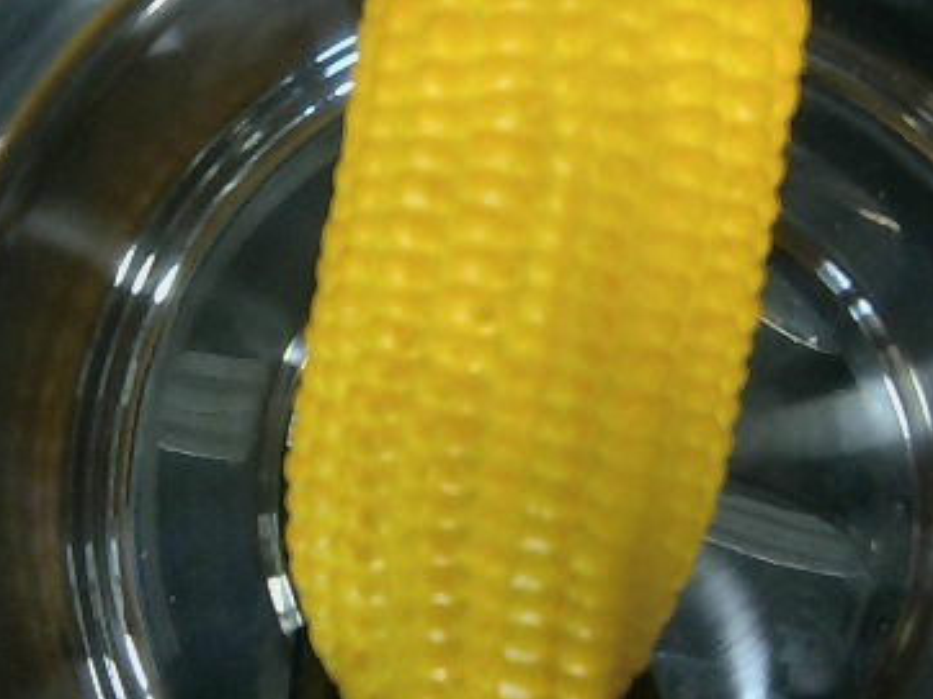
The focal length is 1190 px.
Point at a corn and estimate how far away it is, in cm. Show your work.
Pixel: (586, 14)
Edges: (311, 322), (738, 396)
Size in the image = √((738 − 311)² + (396 − 322)²) = 433 px
Physical size ≈ 4.6 cm
Depth = focal length × physical size ÷ size in the image = 1190 × 4.6 ÷ 433 = 12.6 cm
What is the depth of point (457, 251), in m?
0.118
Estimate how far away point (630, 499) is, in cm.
12.1
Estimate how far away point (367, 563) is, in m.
0.121
